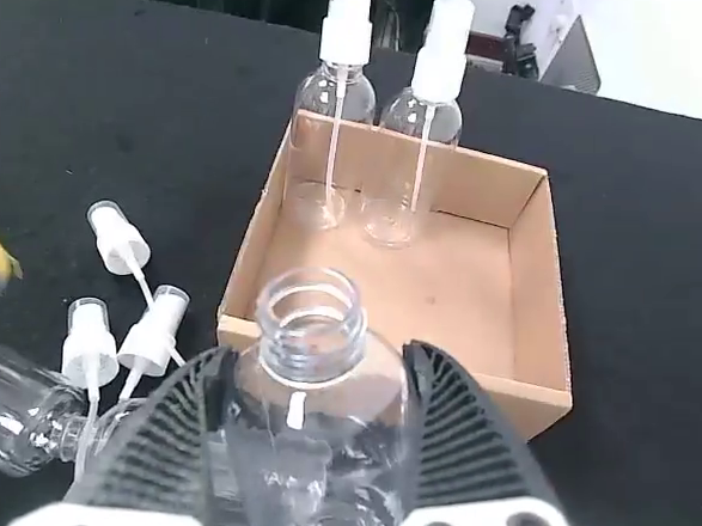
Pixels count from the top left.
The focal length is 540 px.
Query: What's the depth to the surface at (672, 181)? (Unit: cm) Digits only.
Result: 43.5
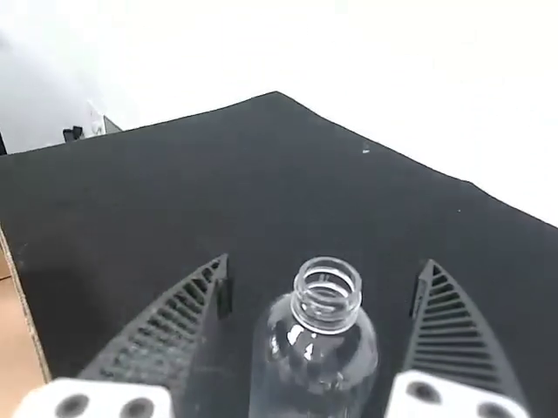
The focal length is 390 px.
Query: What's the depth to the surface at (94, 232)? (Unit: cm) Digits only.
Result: 25.5
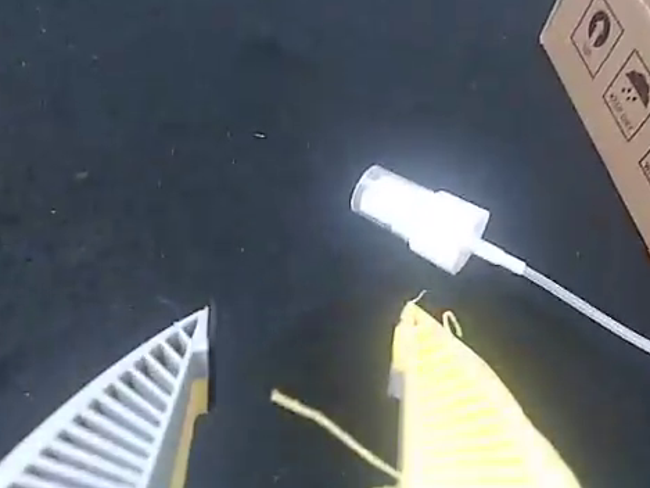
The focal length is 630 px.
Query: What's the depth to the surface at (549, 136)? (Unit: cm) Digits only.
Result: 25.2
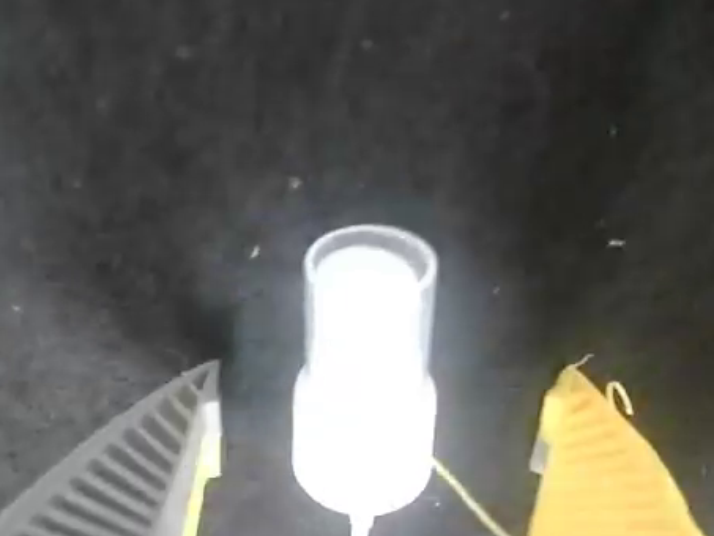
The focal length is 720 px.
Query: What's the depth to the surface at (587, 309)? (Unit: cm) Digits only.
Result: 13.1
